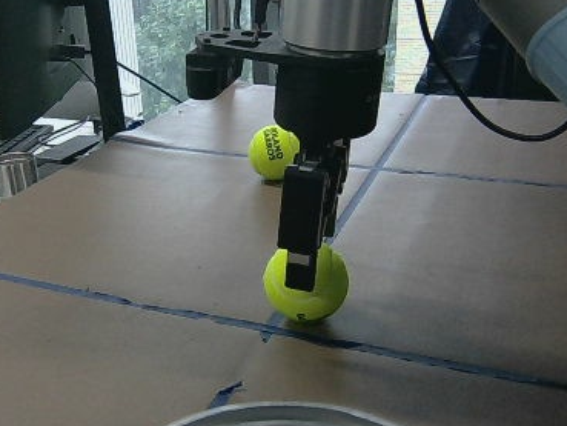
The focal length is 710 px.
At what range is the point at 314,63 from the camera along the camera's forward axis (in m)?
0.455

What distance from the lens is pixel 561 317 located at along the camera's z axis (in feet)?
1.965

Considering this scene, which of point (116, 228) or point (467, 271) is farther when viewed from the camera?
point (116, 228)

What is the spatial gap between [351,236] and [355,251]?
0.123 feet

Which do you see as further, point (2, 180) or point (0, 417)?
point (2, 180)

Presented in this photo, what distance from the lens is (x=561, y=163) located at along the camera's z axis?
0.949 meters

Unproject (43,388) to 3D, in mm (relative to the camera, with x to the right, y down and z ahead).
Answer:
(-175, 128, 512)

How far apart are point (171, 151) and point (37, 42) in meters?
0.266

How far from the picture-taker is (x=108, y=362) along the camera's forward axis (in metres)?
0.543

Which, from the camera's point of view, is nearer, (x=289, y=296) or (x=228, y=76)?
(x=228, y=76)

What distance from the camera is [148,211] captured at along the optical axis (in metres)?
0.821

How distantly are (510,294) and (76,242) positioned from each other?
0.432 meters

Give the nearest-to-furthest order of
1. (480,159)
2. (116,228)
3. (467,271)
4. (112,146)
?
1. (467,271)
2. (116,228)
3. (480,159)
4. (112,146)

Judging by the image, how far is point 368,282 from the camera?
656mm

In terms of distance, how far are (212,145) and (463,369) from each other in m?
0.600

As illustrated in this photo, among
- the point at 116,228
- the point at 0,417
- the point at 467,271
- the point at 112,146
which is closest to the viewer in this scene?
the point at 0,417

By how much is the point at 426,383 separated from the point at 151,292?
25.8 cm

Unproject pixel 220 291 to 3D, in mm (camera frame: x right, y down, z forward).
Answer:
(-57, 71, 643)

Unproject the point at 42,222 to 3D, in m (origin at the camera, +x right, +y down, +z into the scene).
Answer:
(-0.272, 0.010, 0.791)

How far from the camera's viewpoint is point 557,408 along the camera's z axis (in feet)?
1.619

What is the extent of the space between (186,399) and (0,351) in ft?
0.549

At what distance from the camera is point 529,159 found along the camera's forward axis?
96.3cm

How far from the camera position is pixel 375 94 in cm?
47.8
